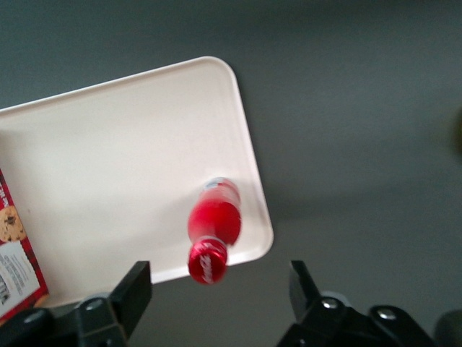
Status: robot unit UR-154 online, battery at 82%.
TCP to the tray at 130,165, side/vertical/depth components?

left by 0.125 meters; up by 0.037 meters; forward by 0.208 meters

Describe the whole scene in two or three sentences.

A pale, round-cornered tray rests on a dark grey surface, with a red bottle lying over its edge. Part of a red package with a cookie pictured on it shows at the left. Two black gripper fingers reach in from the bottom of the view.

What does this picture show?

It shows a red bottle and part of a red package on a pale tray, seen from above a robot gripper's black fingers.

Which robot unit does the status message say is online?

The unit online is UR-154.

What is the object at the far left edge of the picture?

It is a red package with a picture of a cookie on it.

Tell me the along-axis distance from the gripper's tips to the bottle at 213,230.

about 0.072 meters

